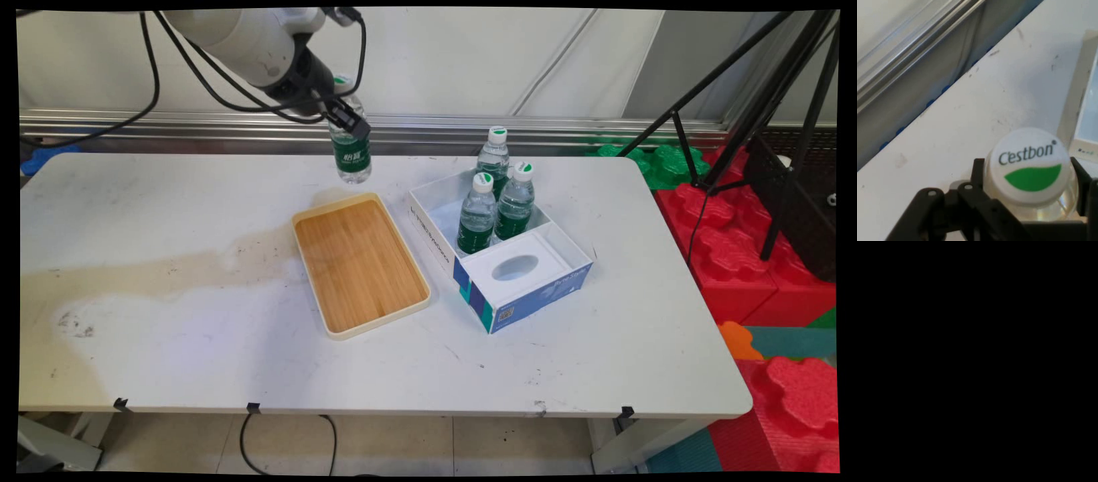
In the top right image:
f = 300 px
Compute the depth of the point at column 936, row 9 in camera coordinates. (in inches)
Looks like 22.6 inches.

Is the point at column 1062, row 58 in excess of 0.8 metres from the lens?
no

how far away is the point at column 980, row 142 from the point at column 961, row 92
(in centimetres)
Looks like 9.2 centimetres.

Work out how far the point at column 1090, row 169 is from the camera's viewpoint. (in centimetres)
The point at column 1090, row 169 sits about 41.7 centimetres away.

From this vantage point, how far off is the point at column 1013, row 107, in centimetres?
About 46.5 centimetres from the camera.

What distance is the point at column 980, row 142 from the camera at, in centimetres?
45.7 centimetres or so.

